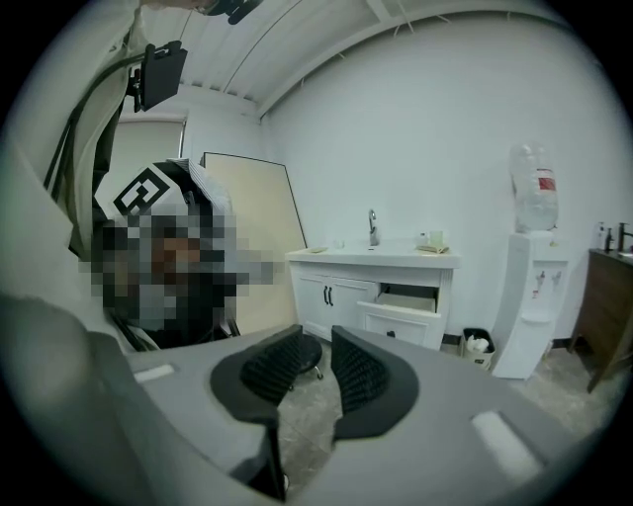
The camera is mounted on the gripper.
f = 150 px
1. How far is point (387, 286) located from the doors located at (332, 302)?
The distance from point (387, 286) to the doors located at (332, 302) is 13.3 inches.
2. Let me know the depth of the doors located at (332, 302).
From the lens, the doors located at (332, 302) is about 34.8 inches away.
3. Give the depth of point (387, 286) relative to the camera.
Point (387, 286) has a depth from the camera of 29.5 inches.
4. point (296, 263) further than 81 inches from cam
(yes/no)
no
5. Which object has the greater depth, point (273, 311) or point (240, 315)?
Of the two, point (273, 311) and point (240, 315), the farther is point (273, 311).
